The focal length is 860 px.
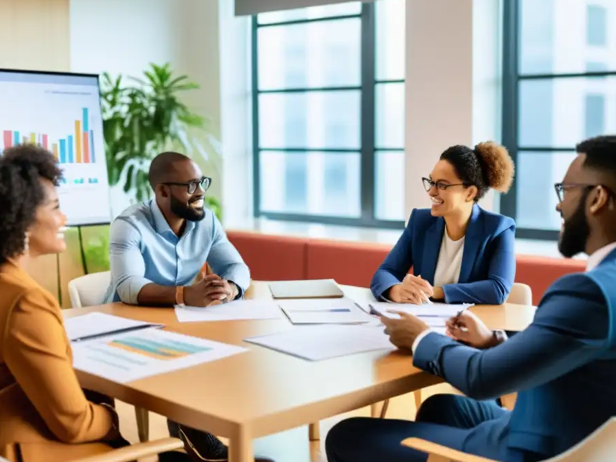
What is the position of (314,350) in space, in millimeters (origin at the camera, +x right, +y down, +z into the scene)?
(16, 317, 2276)

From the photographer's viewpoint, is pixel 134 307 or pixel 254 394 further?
pixel 134 307

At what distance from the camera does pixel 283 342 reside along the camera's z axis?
7.79 ft

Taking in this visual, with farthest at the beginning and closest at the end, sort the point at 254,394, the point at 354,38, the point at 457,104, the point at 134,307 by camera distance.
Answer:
1. the point at 354,38
2. the point at 457,104
3. the point at 134,307
4. the point at 254,394

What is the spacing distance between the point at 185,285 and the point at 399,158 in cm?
334

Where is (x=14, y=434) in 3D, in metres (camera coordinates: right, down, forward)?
(-0.63, 0.44, 1.86)

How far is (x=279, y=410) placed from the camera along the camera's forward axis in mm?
1783

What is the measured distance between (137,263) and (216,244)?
1.44ft

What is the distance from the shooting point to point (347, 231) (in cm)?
629

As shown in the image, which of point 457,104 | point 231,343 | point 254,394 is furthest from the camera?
point 457,104

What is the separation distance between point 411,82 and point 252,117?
211 centimetres

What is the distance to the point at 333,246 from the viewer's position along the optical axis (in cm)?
530

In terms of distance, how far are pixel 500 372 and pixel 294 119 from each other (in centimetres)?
529

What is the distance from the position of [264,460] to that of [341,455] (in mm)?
1336

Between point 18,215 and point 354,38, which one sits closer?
point 18,215

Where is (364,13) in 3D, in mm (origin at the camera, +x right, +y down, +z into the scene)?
(414, -1600, 6320)

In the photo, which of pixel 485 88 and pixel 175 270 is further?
pixel 485 88

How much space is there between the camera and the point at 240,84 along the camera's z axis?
7.03 m

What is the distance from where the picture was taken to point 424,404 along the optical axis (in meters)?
2.40

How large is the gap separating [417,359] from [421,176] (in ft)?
11.0

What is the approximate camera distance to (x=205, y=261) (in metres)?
3.58

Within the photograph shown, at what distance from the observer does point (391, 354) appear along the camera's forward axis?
225 centimetres

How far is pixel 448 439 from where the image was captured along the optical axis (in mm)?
2093
